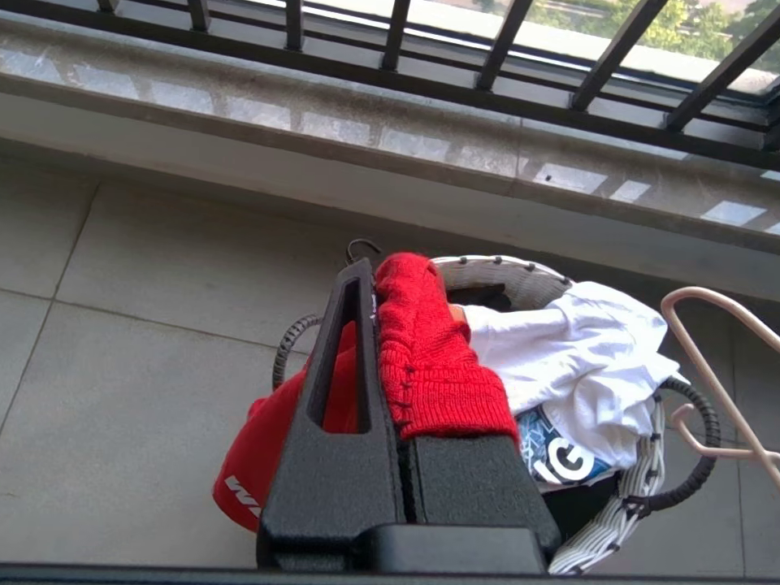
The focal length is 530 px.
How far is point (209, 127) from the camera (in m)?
0.748
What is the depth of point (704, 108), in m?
0.711
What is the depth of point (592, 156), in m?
0.744
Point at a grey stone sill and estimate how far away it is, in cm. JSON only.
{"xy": [88, 70], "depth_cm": 74.7}
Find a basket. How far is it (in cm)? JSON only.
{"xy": [536, 285], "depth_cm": 61.9}
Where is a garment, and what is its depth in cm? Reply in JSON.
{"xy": [572, 356], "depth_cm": 55.7}
